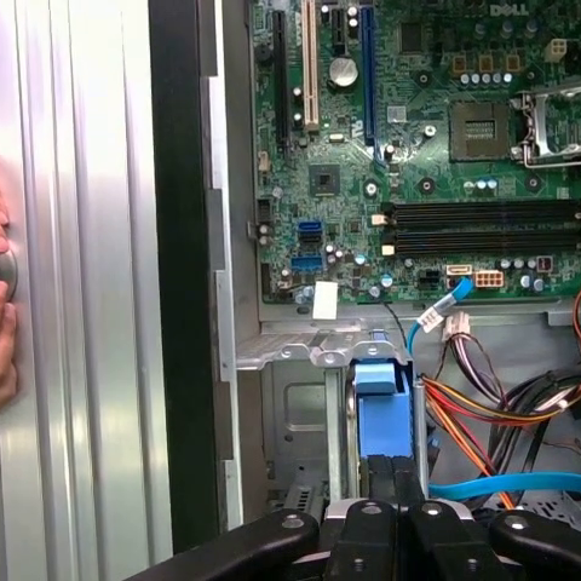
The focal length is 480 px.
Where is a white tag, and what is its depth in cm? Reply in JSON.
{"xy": [430, 316], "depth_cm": 29.3}
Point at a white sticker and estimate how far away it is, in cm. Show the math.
Position in the image: (326, 301)
Edges: (325, 281), (325, 320)
Size in pixels = 320 - 281 = 39 px
Physical size ≈ 2.4 cm
Depth = focal length * physical size / size in pixels = 480 * 2.4 / 39 = 29.5 cm
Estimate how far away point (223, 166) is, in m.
0.190
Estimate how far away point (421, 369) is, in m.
0.352
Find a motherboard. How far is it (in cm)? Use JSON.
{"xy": [432, 157], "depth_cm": 33.8}
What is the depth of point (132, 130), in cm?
35.6
